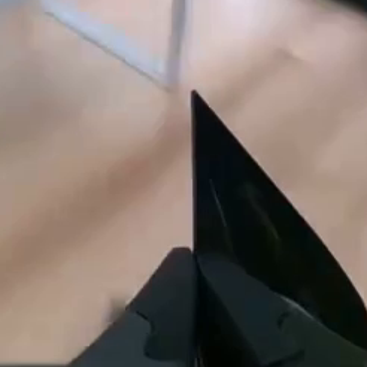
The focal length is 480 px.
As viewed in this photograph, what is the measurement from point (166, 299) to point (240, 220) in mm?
45

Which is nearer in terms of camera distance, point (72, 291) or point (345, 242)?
point (72, 291)

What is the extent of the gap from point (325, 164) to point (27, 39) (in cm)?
27.4

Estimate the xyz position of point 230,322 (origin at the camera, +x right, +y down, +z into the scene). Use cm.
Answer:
(0.7, 2.1, 7.3)

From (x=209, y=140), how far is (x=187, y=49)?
0.339m

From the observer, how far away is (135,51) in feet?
1.386

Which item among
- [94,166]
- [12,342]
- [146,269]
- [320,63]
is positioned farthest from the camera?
[320,63]

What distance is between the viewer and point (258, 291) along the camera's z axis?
8.1 cm

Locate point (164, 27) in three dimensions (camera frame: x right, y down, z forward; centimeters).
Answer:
(-1.8, -14.6, 45.4)

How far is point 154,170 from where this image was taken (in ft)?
1.099

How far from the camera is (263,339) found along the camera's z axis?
0.065 meters

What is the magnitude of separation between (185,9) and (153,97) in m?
0.072

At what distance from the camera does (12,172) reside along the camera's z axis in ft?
1.051

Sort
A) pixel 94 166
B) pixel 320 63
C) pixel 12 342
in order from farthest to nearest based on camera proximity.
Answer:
pixel 320 63 > pixel 94 166 > pixel 12 342

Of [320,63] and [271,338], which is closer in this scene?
[271,338]

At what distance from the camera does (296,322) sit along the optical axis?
2.75 inches

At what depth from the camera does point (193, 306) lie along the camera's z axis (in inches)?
3.06

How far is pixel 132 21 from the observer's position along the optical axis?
0.454 metres

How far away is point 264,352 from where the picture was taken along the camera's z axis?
6.2 centimetres

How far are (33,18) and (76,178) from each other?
204 millimetres

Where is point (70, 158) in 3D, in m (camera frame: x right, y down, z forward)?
(-0.079, -0.017, 0.334)

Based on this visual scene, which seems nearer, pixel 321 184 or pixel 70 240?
pixel 70 240

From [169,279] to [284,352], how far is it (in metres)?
0.029
